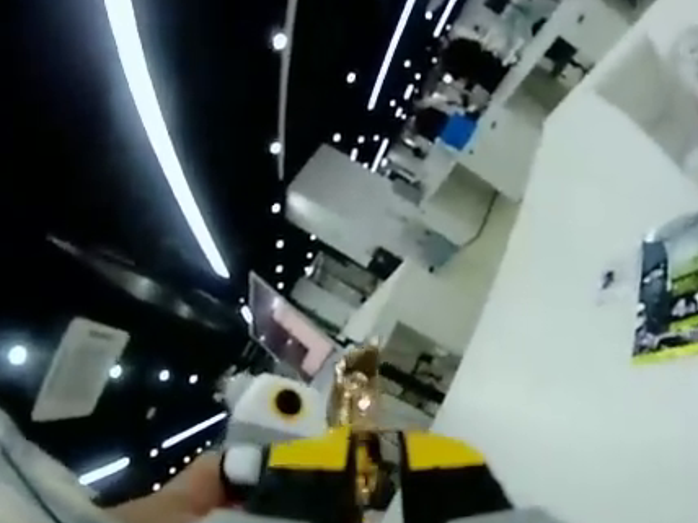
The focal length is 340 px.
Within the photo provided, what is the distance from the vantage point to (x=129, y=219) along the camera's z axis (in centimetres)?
251.8

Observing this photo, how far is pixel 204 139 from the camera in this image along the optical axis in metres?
2.935

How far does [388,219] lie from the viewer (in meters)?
4.711

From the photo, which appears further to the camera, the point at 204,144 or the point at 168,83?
the point at 204,144

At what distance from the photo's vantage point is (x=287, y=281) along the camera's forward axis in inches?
226.04

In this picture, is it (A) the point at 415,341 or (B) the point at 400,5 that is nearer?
(A) the point at 415,341

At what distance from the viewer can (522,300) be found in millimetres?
496

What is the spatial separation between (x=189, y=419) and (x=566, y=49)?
710.4cm

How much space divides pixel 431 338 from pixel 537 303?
162.2 cm

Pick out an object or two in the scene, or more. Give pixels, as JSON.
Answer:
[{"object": "white tube", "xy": [653, 85]}, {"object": "sachet", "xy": [689, 300]}]

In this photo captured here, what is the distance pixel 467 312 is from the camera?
212.4cm

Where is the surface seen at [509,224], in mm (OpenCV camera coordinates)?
(1425, -352, 2814)

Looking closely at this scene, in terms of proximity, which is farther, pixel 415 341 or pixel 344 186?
pixel 344 186

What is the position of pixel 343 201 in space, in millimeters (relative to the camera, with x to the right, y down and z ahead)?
(-86, -851, 4787)

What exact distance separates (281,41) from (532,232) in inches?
109.92

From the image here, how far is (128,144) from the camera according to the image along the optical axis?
2083mm

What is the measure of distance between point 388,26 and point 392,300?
4.527 meters

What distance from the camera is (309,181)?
4862mm
